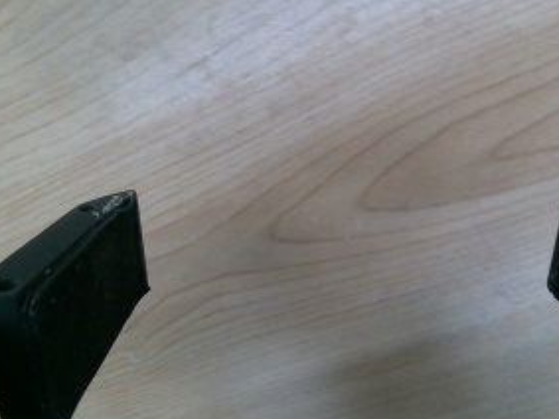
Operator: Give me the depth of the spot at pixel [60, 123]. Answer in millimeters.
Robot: 133
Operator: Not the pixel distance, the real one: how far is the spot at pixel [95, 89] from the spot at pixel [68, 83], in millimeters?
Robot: 9
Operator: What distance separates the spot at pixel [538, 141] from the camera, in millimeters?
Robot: 114
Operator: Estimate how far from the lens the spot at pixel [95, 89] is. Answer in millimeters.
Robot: 130
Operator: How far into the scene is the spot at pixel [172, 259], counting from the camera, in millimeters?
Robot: 136
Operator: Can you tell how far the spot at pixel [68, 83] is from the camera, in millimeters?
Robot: 131
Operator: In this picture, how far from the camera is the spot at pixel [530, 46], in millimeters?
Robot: 110
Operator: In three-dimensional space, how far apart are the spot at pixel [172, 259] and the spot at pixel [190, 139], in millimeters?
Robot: 38
